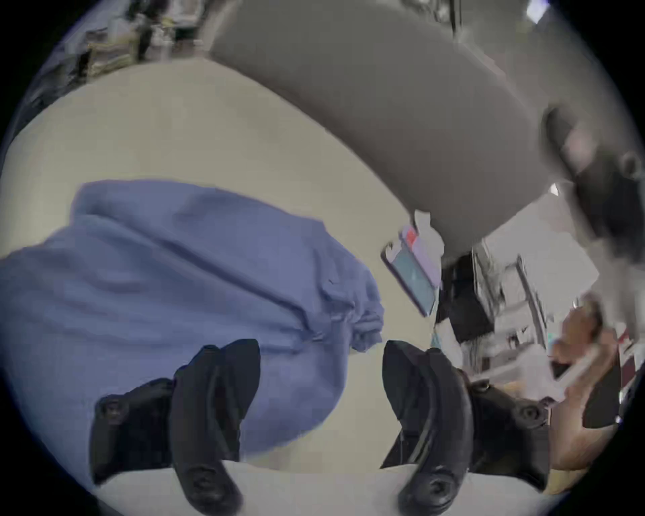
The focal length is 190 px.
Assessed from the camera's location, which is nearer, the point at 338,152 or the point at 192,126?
the point at 192,126

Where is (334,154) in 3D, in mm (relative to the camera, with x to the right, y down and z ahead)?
(30, -281, 462)

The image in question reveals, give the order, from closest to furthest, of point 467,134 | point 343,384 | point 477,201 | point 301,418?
point 301,418, point 343,384, point 467,134, point 477,201

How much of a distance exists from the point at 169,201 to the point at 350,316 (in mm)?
267

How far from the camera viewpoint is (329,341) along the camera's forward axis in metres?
0.208

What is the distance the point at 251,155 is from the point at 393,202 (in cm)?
40.3

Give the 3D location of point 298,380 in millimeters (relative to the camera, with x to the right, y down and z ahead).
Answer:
(-25, 127, 173)

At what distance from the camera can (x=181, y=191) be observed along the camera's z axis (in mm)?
193

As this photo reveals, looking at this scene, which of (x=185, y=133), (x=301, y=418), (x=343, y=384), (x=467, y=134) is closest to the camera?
(x=301, y=418)

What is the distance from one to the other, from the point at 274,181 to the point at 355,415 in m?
0.362

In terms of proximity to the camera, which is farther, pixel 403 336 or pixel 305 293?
pixel 403 336

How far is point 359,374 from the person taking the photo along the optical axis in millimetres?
216

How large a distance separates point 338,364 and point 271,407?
90 mm

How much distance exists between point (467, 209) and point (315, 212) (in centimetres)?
45.0

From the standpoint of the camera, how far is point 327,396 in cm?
17.7

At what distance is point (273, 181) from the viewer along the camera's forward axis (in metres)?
0.292

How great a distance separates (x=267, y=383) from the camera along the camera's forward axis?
0.156 meters

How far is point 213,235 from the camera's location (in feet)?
0.637

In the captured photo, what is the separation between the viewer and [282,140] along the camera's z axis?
370mm

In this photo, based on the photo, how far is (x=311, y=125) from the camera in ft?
1.635

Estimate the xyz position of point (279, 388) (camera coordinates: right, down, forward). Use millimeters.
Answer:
(-43, 129, 160)

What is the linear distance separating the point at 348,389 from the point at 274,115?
0.623 metres

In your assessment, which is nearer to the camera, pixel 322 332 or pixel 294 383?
pixel 294 383
